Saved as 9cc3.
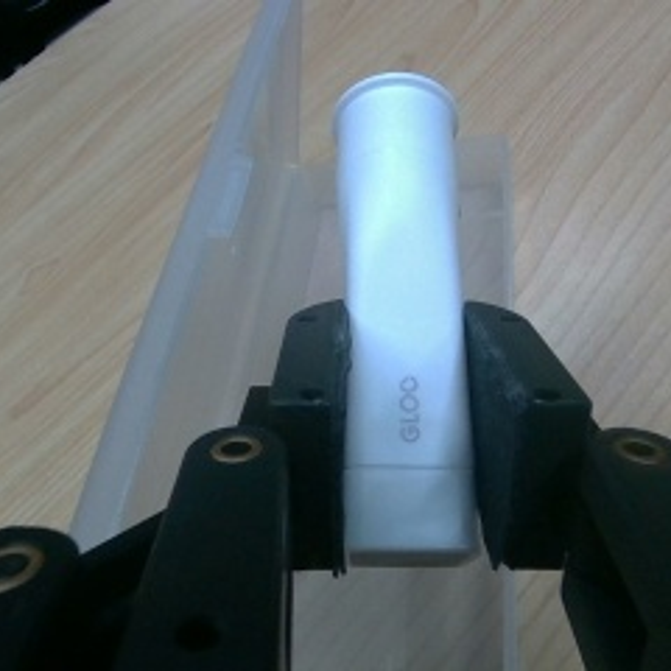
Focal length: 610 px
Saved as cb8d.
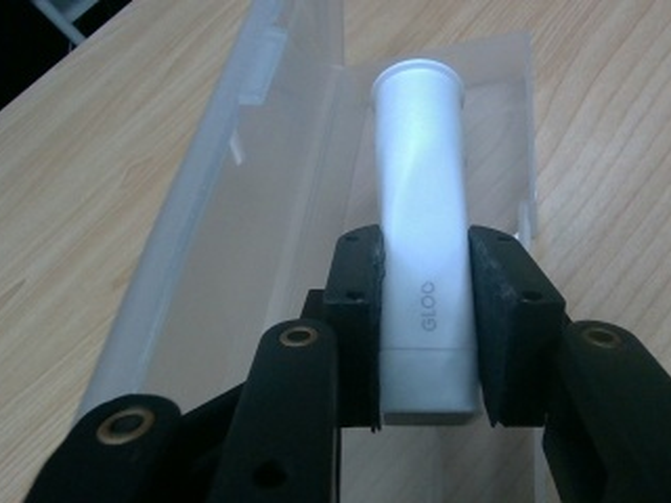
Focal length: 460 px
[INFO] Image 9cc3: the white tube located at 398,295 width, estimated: 2 cm
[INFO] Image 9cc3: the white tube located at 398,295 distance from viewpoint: 10 cm
